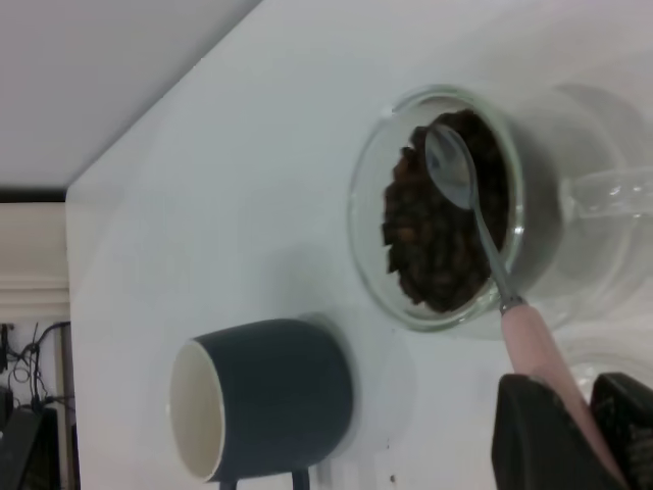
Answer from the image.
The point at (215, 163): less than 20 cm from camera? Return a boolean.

false

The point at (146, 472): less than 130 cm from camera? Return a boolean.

true

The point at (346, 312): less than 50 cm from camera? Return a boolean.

true

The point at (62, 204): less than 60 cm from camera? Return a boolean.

false

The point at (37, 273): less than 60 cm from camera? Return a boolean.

false

